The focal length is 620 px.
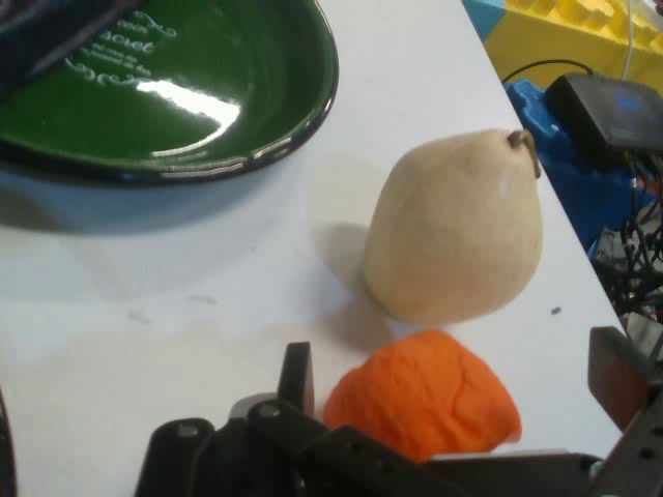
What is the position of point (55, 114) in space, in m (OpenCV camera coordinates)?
(-0.116, -0.056, 0.266)

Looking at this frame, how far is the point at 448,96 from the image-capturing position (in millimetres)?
413

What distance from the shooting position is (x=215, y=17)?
34.8cm

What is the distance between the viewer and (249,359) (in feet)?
0.79

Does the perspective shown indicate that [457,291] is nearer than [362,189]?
Yes

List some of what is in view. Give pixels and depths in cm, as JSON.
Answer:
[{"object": "pear", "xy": [456, 233], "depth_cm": 23.2}, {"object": "orange fruit", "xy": [426, 399], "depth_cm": 20.1}]

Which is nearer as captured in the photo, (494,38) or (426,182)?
(426,182)

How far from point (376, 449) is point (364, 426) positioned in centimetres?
9.6

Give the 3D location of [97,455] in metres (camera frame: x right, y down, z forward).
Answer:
(-0.074, 0.066, 0.201)

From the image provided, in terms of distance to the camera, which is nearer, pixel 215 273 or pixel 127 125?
pixel 215 273

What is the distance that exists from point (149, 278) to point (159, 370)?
3.8 centimetres

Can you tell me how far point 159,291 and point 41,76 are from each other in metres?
0.11

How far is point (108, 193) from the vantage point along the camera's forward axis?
0.26m

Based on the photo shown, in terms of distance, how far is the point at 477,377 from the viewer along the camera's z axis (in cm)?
21.4

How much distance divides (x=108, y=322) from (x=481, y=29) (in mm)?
1106

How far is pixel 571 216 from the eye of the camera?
1009 mm

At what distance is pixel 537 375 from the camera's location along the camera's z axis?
0.30 m

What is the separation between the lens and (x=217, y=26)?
344mm
